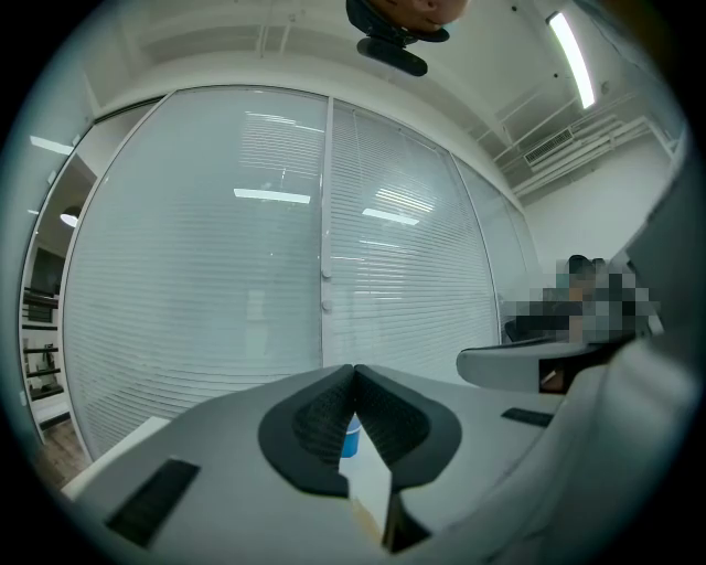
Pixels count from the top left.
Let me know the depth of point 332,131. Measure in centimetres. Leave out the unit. 66.1
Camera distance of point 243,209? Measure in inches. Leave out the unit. 17.6
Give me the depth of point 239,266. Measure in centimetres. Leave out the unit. 42.0
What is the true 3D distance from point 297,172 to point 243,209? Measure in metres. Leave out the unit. 0.243
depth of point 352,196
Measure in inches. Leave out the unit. 24.0
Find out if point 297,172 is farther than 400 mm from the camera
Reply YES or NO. YES
